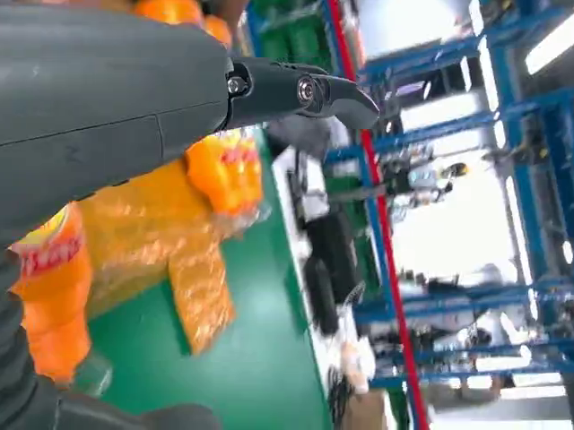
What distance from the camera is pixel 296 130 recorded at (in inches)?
34.50

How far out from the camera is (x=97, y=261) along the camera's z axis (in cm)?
32.7

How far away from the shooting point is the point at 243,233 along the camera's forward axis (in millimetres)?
634

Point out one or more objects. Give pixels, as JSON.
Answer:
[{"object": "yellow sheet", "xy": [203, 287]}]

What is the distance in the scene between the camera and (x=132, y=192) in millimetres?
386
